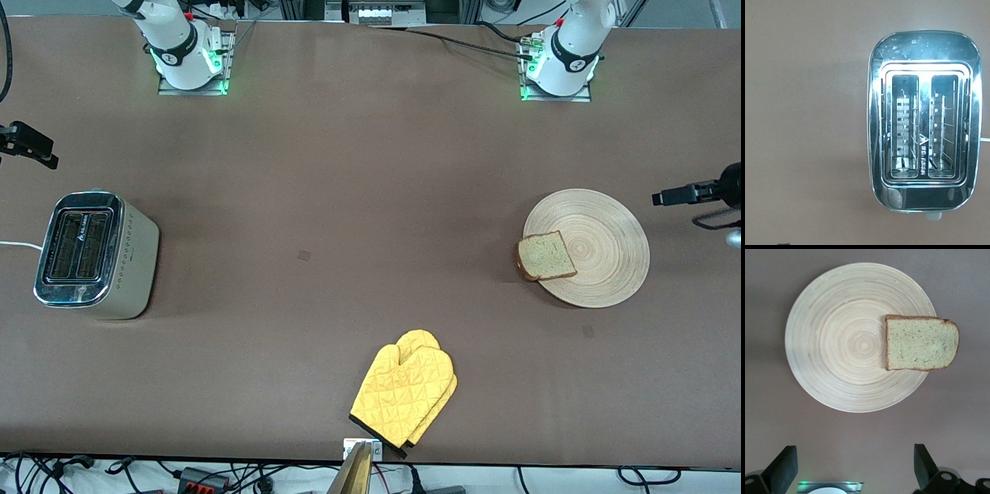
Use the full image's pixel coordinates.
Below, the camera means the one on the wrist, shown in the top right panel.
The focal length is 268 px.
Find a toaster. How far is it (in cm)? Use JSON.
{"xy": [922, 119], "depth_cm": 36.7}
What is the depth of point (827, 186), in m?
0.568
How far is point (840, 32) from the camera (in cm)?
51.6
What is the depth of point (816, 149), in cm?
55.5
